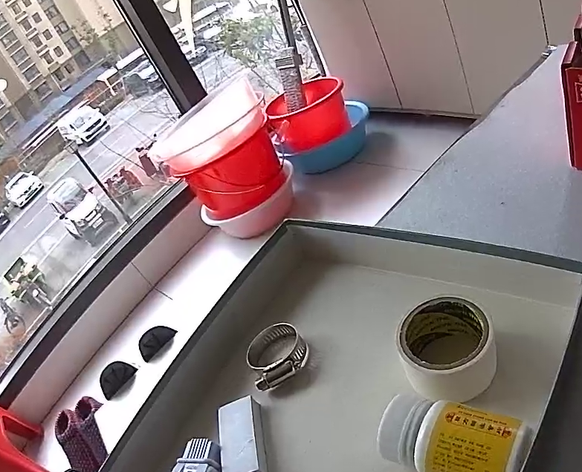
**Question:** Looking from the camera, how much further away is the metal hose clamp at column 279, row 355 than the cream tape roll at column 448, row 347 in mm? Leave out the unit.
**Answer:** 46

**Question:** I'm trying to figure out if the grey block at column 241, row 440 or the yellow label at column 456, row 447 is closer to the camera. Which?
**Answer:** yellow label

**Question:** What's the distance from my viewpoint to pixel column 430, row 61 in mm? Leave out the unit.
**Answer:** 1317

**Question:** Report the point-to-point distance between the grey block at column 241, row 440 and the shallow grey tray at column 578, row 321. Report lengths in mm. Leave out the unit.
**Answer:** 182

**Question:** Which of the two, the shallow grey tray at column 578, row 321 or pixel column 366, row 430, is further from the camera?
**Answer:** pixel column 366, row 430

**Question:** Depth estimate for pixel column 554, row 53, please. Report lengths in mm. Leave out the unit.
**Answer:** 473

